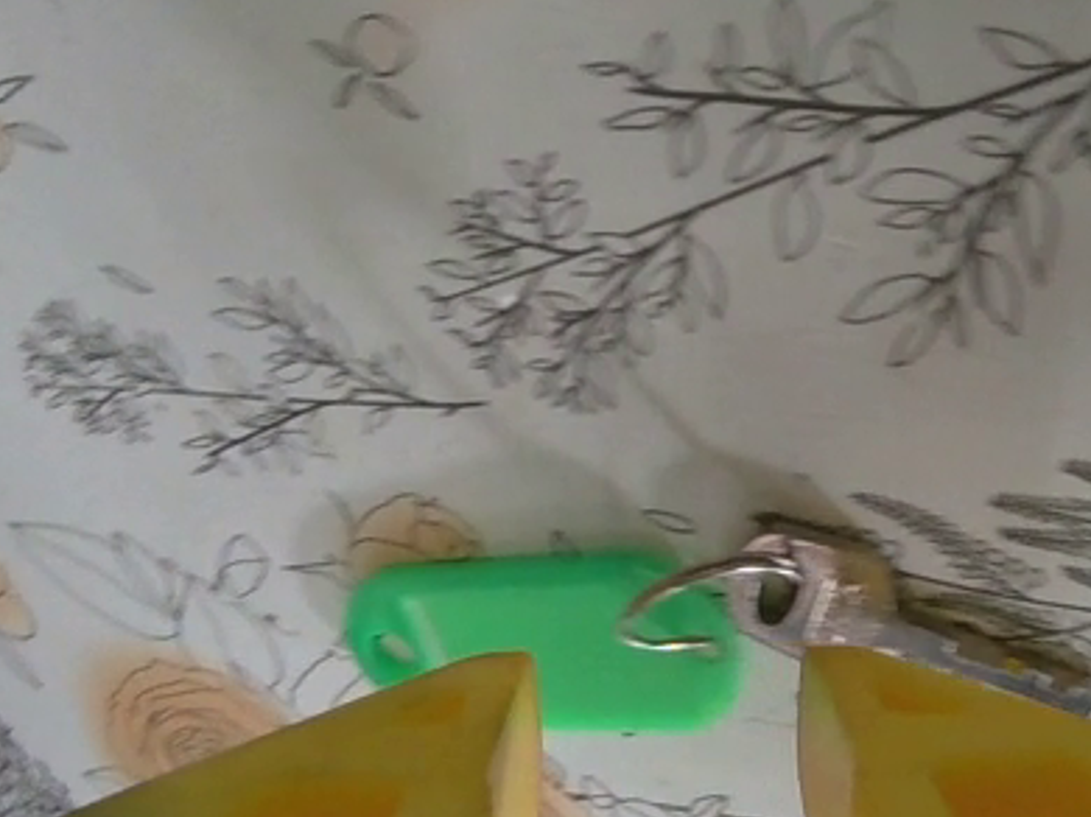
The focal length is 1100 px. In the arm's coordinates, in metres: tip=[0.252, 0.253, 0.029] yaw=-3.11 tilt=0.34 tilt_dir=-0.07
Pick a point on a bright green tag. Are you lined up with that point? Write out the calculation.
Bright green tag: pixel (421, 616)
Going straight down, the gripper lands at: (725, 583)
Error right in the image ≈ -0.033 m
Error up in the image ≈ -0.011 m
Image right, in the arm's axes = (cos(yaw), sin(yaw)) = (cos(-3.11), sin(-3.11)) = (-1.000, -0.032)
Image up, in the arm's axes = (-sin(yaw), cos(yaw)) = (0.032, -1.000)
Move = error right × image right + error up × image up = -0.033 × (-1.000, -0.032) + (-0.011) × (0.032, -1.000) = (0.033, 0.012) m
Goal = tip + move = (0.252, 0.253) + (0.033, 0.012) = (0.285, 0.265) m
Distance to move = √(0.033² + 0.012²) = 0.035 m
Lined up (within 0.02 m)? 0.035 ≥ 0.02, so no
